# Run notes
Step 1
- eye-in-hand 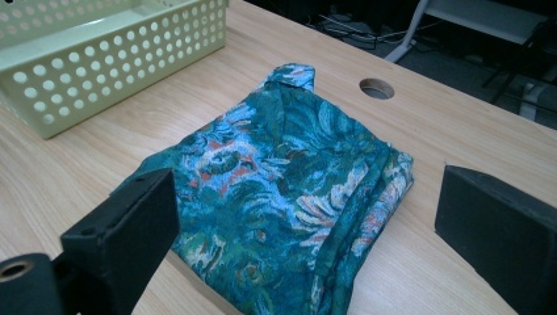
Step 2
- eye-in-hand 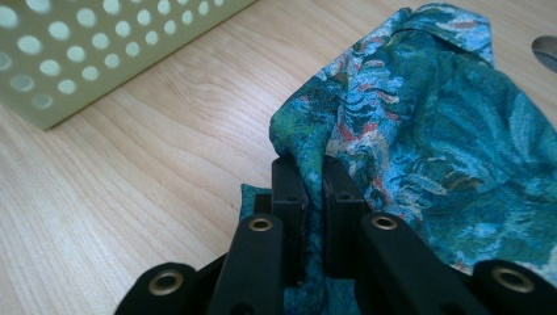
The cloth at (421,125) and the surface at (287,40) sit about 13.2cm from each other.
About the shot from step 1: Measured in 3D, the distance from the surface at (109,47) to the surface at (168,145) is 11.1cm.
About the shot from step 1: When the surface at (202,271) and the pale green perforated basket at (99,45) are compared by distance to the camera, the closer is the surface at (202,271).
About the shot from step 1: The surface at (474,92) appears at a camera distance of 161.2cm.
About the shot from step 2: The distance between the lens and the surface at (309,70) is 21.5cm.
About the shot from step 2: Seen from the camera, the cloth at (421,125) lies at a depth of 14.3cm.
